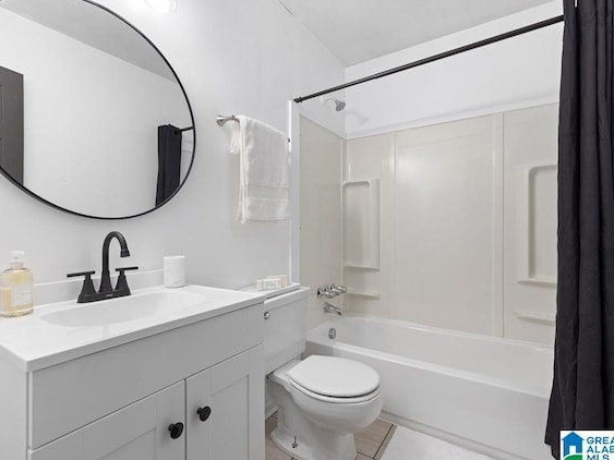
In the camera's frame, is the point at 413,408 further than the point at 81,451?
Yes

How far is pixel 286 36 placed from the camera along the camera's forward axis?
6.57 feet

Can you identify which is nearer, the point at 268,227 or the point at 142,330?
the point at 142,330

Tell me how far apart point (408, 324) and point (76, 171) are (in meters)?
2.29

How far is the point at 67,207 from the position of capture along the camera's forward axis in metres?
0.98

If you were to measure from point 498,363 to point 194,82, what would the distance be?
8.01 feet

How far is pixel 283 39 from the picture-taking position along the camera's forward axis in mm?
1974

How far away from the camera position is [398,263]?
2.51 metres

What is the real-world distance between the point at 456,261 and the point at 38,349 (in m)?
2.33

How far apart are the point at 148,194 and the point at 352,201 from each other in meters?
1.79

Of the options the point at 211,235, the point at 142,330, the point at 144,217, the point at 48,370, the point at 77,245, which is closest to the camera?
the point at 48,370

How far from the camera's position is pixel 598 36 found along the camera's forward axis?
107 cm

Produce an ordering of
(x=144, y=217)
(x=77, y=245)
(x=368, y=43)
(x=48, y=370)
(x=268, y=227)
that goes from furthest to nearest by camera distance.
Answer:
(x=368, y=43) → (x=268, y=227) → (x=144, y=217) → (x=77, y=245) → (x=48, y=370)

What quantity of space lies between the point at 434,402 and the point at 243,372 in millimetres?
1157

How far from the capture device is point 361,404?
127cm

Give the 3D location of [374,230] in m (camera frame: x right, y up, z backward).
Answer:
(0.54, 0.00, -2.59)

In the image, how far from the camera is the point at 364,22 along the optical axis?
215 centimetres

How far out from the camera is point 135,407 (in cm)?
70

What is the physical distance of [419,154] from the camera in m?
2.43

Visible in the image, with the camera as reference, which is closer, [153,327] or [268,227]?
[153,327]

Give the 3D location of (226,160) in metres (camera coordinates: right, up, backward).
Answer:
(-0.41, 0.35, -1.57)

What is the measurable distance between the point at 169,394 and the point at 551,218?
89.7 inches

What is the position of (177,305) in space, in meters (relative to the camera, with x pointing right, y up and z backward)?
(-0.47, -0.27, -1.11)
